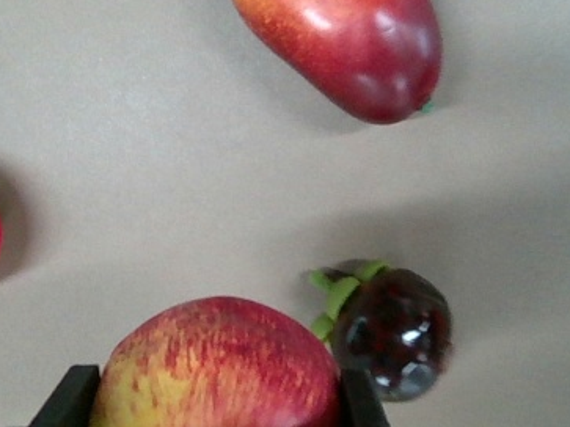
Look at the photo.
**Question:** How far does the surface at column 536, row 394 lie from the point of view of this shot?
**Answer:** 32.8 cm.

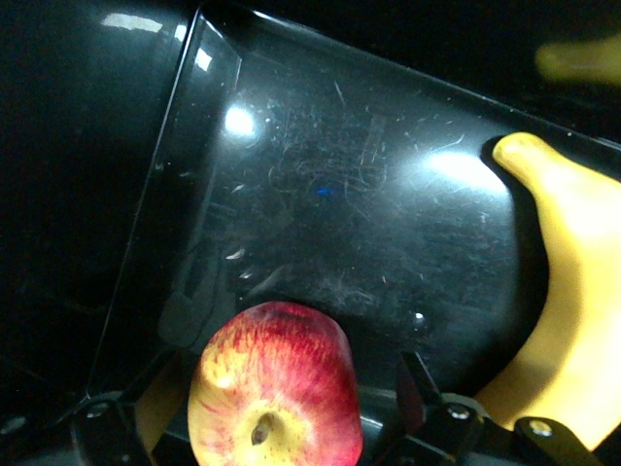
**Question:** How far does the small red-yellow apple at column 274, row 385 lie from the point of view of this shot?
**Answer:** 12.6 cm.

